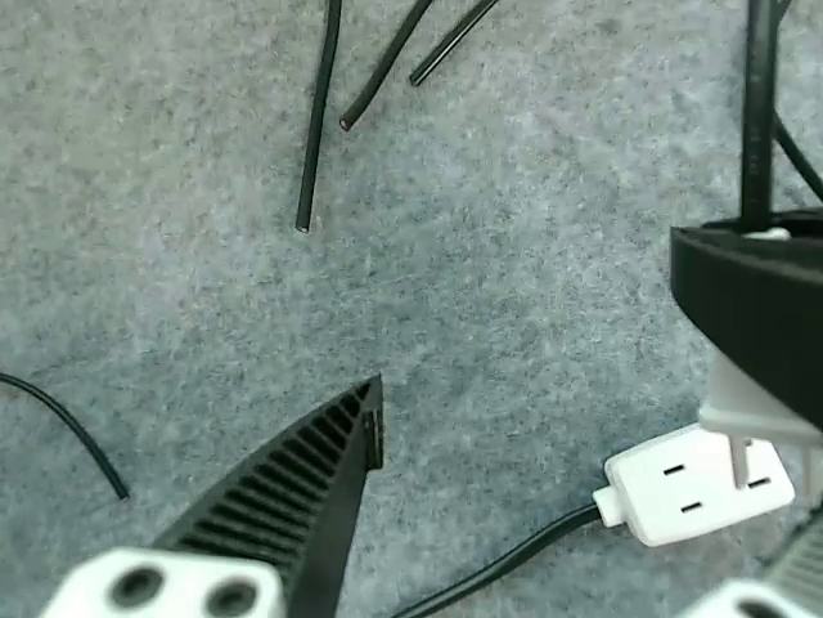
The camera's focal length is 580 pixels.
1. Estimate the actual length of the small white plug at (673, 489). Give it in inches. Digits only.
2.2
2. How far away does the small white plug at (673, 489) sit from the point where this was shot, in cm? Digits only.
18.0
